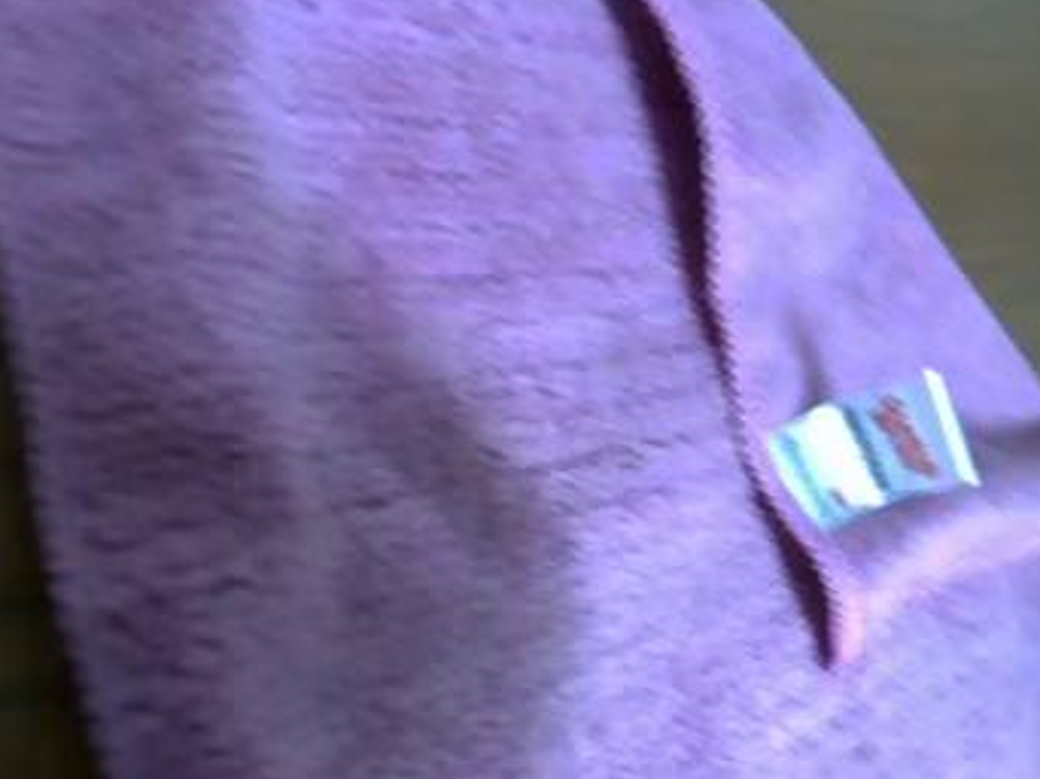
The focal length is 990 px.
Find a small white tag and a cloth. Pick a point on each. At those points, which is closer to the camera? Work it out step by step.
Small white tag: at (871, 451), depth ≈ 18.6 cm
Cloth: at (451, 241), depth ≈ 14.6 cm
Compare the depths: 14.6 < 18.6
Closer to the camera: cloth
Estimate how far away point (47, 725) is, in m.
0.10
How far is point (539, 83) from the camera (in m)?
0.16
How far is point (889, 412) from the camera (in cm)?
18.2
